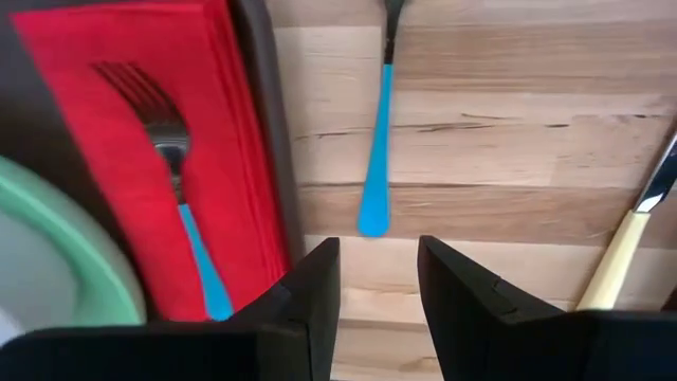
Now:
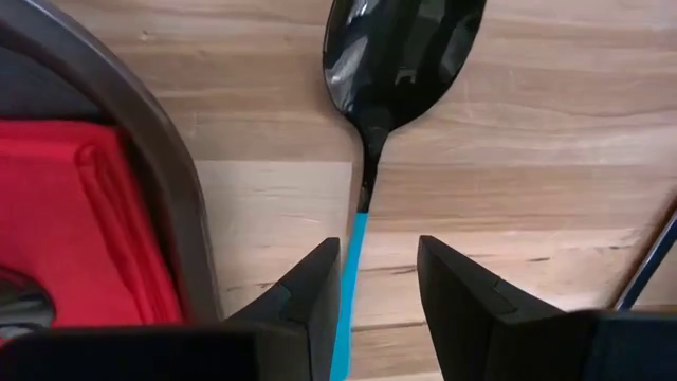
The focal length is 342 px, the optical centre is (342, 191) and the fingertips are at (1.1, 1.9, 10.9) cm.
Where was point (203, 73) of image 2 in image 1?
out of view
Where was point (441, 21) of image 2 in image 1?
out of view
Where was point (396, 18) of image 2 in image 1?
out of view
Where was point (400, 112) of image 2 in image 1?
out of view
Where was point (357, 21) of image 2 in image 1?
out of view
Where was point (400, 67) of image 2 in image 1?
out of view
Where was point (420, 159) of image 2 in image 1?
[435, 21]
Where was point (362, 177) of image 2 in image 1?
[385, 43]
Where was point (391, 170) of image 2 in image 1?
[412, 33]
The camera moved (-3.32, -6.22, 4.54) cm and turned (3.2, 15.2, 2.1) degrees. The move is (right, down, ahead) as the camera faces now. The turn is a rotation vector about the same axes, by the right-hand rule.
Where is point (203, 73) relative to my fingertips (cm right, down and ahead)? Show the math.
Same point in image 1: out of view, so can't triangulate
Estimated depth ≈ 10.7 cm
Right of the camera = (x - centre x) × depth / focal length = (203 - 342) × 10.7 / 342 = -4.3 cm
Down from the camera = (y - centre y) × depth / focal length = (73 - 191) × 10.7 / 342 = -3.7 cm
From the fingertips = (right, down, depth) - fingertips = (-4.3, -3.7, 10.7) - (1.1, 1.9, 10.9) = (-5.4, -5.6, -0.2) cm
Between the fingers? no
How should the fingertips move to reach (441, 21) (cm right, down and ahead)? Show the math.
Same point in image 1: out of view, so can't triangulate
Estimated depth ≈ 9.6 cm
Right of the camera = (x - centre x) × depth / focal length = (441 - 342) × 9.6 / 342 = 2.8 cm
Down from the camera = (y - centre y) × depth / focal length = (21 - 191) × 9.6 / 342 = -4.8 cm
From the fingertips = (right, down, depth) - fingertips = (2.8, -4.8, 9.6) - (1.1, 1.9, 10.9) = (1.7, -6.7, -1.3) cm
Between the fingers? no
